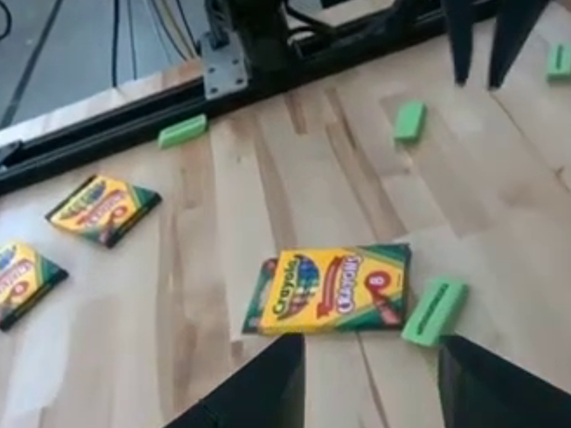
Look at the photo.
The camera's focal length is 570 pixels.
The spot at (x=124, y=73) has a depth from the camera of 122.9 inches.
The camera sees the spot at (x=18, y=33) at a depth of 170.3 inches.
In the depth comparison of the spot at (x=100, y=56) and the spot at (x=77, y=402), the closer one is the spot at (x=77, y=402).
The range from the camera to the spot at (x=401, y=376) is 13.0 inches.
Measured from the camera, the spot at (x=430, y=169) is 18.2 inches away.
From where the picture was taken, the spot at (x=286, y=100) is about 24.5 inches away.
